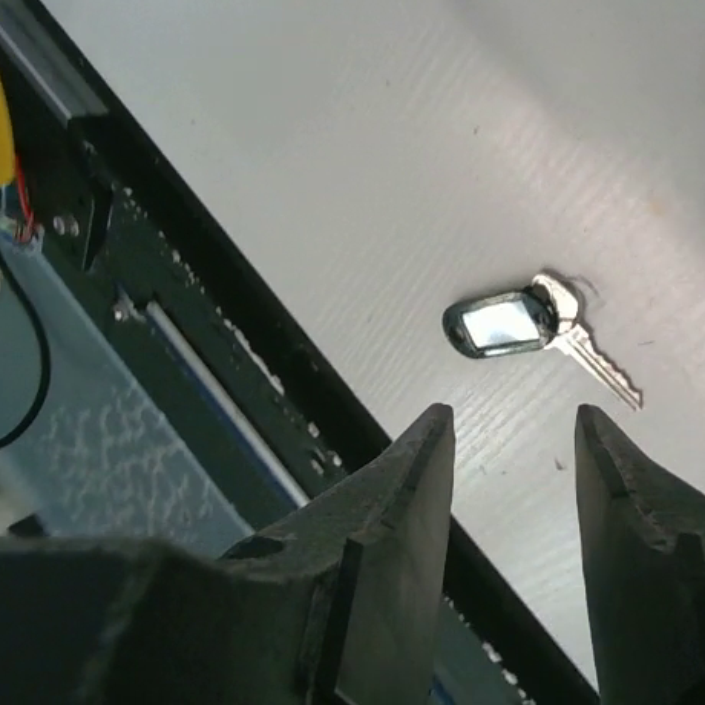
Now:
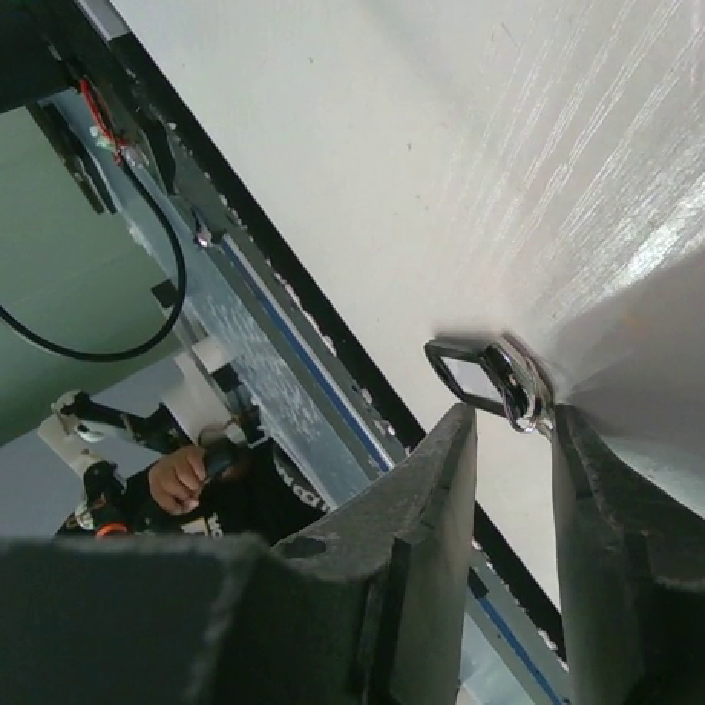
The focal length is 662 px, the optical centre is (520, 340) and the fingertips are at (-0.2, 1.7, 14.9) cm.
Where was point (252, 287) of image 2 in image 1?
[173, 353]
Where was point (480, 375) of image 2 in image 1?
[513, 314]
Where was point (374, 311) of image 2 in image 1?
[372, 310]
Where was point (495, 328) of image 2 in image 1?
[535, 268]
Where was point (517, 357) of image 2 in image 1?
[555, 285]
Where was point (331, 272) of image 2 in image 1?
[324, 285]
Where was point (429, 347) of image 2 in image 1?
[451, 311]
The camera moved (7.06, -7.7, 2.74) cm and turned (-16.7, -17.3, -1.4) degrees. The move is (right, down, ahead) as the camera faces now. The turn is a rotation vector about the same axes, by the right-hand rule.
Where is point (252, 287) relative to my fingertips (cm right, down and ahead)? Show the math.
Same point in image 1: (173, 353)
Lens distortion: small
With the camera's turn undone = (173, 353) rotated by (16.7, 17.3, 1.4) degrees = (394, 157)
Disparity in x = 394 - 252 = 142 px
Pixels from centre = 394 - 520 = -126 px
Depth = (focal length · move right - pixels from centre · move ahead) / disparity = (662 · 7.06 - (-126) · 2.74) / 142 = (4673.72 - (-345.24)) / 142 = 5018.96 / 142 = 35.3 cm
Right of the camera ≈ -14.5 cm
Down from the camera ≈ -2.9 cm
From the fingertips = (right, down, depth) - fingertips = (-14.5, -2.9, 35.3) - (-0.2, 1.7, 14.9) = (-14.3, -4.6, 20.4) cm
Between the fingers? no
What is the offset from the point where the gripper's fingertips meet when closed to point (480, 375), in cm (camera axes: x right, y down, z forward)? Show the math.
Same point in image 1: (513, 314)
Lens distortion: small
With the camera's turn undone = (513, 314) rotated by (16.7, 17.3, 1.4) degrees = (729, 108)
Disparity in y = 108 - 375 = -267 px
Pixels from centre = 108 - 340 = -232 px
Depth = (focal length · move down - pixels from centre · move ahead) / disparity = (662 · (-7.7) - (-232) · 2.74) / (-267) = (-5097.4 - (-635.68)) / (-267) = -4461.72 / (-267) = 16.7 cm
Right of the camera = (x - centre x) · depth / focal length = (480 - 520) · 16.7 / 662 = -1.0 cm
Down from the camera = (y - centre y) · depth / focal length = (375 - 340) · 16.7 / 662 = 0.9 cm
From the fingertips = (right, down, depth) - fingertips = (-1.0, 0.9, 16.7) - (-0.2, 1.7, 14.9) = (-0.8, -0.8, 1.8) cm
Between the fingers? no
